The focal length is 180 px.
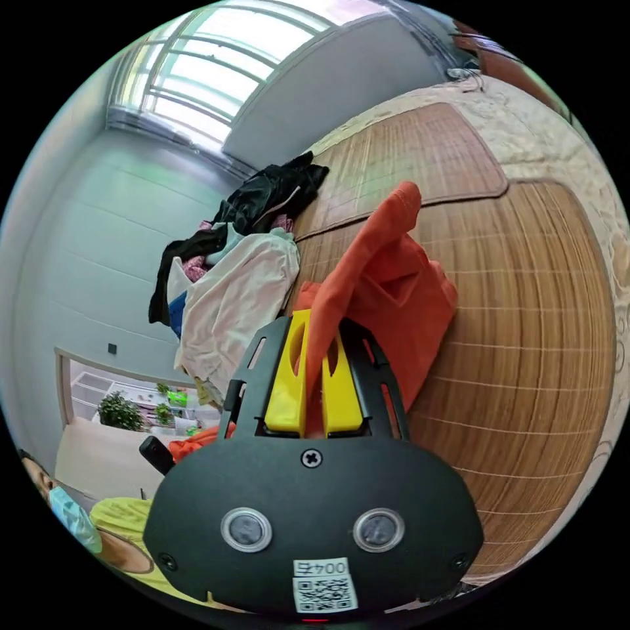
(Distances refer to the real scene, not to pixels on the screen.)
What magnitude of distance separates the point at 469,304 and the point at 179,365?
0.919m

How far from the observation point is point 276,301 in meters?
0.568

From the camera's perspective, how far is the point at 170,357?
1.710m

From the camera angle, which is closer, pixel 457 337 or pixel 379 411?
pixel 379 411

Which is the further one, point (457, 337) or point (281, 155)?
point (281, 155)

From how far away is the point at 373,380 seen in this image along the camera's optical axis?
0.075 meters

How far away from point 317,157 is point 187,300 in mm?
966

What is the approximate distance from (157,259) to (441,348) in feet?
7.920

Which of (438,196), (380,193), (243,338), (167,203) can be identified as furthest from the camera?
(167,203)

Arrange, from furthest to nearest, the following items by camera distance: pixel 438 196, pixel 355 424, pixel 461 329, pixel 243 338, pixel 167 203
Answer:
pixel 167 203, pixel 243 338, pixel 438 196, pixel 461 329, pixel 355 424

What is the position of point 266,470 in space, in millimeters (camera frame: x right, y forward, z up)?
(-13, 42, -43)

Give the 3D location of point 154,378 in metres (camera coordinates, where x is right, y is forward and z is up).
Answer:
(-1.774, 1.546, -0.650)

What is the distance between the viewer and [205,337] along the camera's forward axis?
1.915ft

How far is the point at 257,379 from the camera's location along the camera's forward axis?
7.5cm

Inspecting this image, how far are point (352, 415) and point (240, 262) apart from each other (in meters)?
0.598

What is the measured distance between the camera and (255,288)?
566 mm

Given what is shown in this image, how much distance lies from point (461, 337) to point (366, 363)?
252 mm

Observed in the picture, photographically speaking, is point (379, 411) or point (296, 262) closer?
point (379, 411)

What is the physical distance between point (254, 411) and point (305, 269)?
0.526 metres

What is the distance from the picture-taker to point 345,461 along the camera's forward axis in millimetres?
44

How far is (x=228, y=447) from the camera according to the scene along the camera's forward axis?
4.6 centimetres

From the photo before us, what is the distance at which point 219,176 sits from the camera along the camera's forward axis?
185.8 cm

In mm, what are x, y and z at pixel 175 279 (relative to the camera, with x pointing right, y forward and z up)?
(-533, 589, 159)
